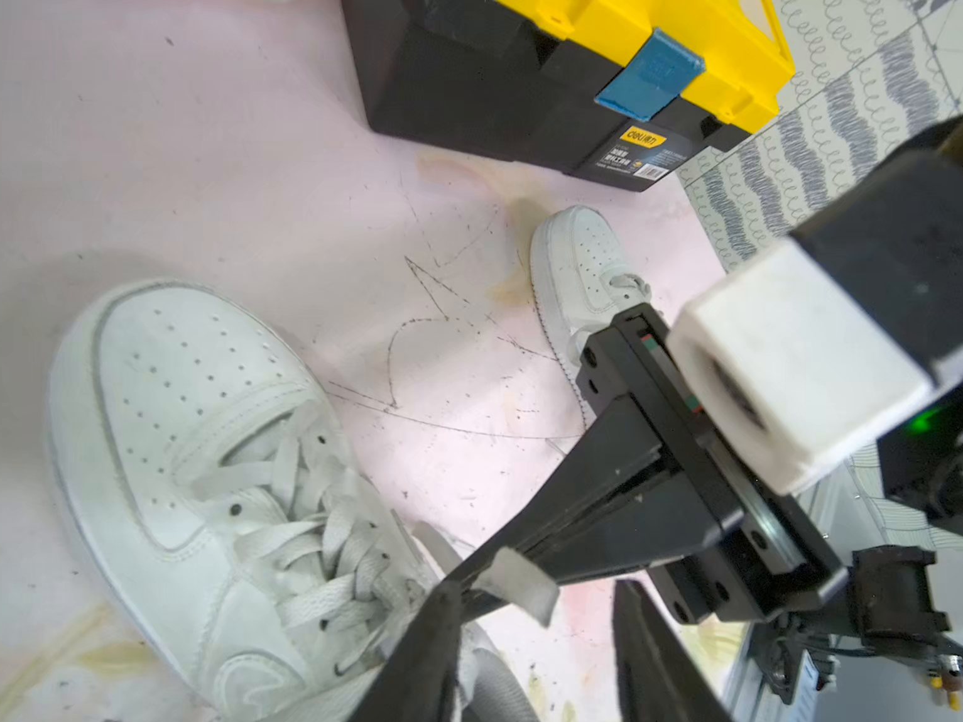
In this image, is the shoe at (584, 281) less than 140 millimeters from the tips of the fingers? no
